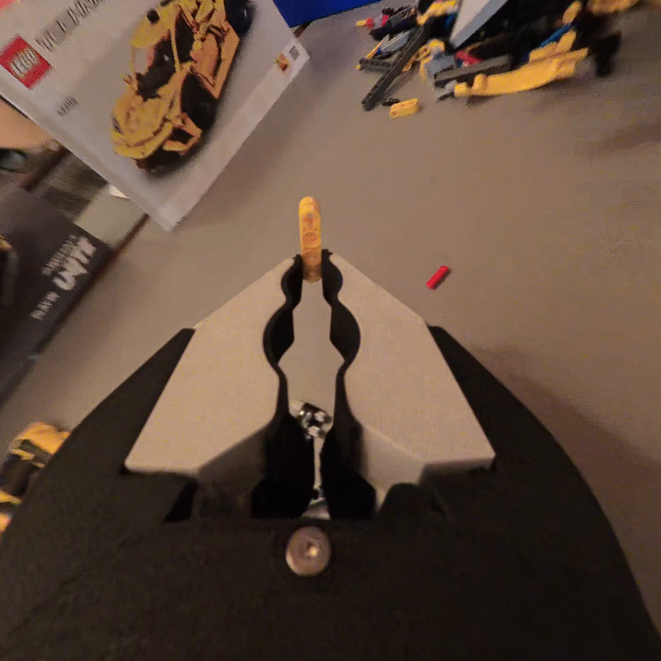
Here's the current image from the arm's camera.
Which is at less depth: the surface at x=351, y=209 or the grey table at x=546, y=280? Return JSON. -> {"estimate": "grey table at x=546, y=280"}
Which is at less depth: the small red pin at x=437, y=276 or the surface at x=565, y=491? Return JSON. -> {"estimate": "surface at x=565, y=491"}
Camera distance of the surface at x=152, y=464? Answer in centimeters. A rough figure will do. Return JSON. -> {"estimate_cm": 7}
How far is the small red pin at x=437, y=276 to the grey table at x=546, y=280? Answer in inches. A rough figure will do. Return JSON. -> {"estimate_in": 2}
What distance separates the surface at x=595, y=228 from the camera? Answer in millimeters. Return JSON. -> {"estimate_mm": 188}
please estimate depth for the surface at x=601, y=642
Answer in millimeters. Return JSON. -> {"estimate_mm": 48}
